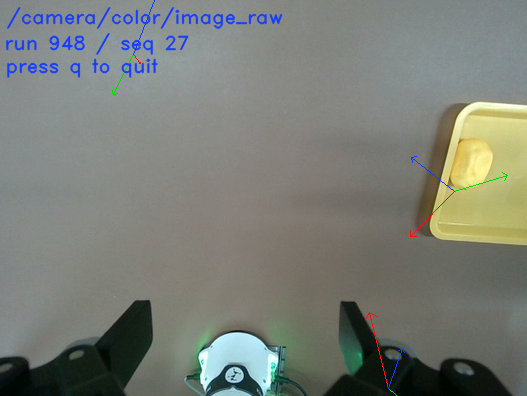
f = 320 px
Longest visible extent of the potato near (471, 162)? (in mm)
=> 90
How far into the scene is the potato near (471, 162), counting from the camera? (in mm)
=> 552
